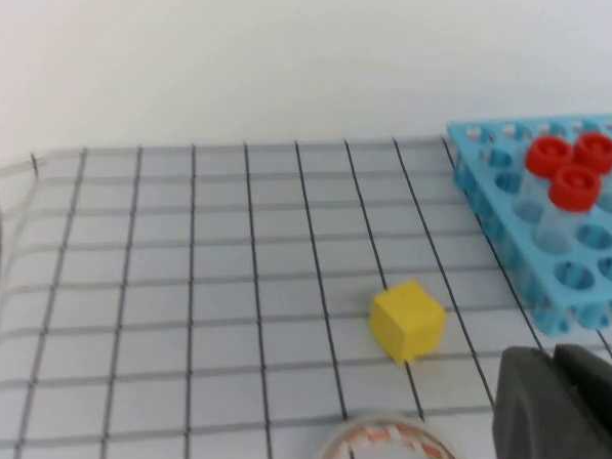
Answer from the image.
- measured depth of the surface at (171, 441): 39.7 cm
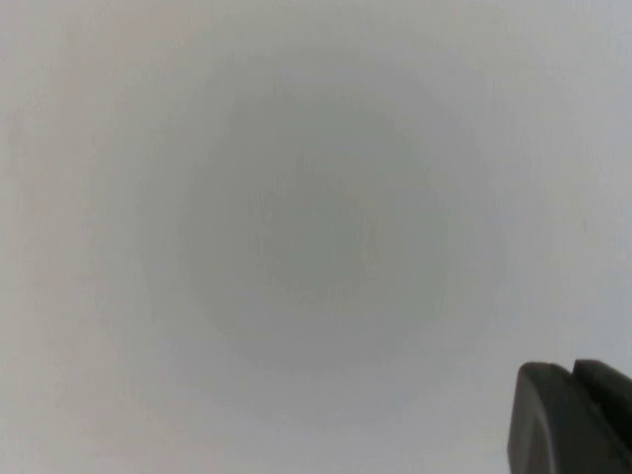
- measured depth of the surface at (53, 70): 61.7 cm
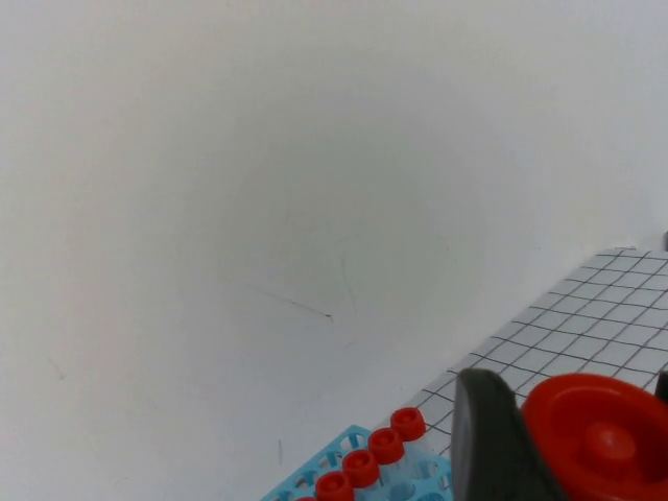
- measured depth of the surface at (93, 343): 53.3 cm
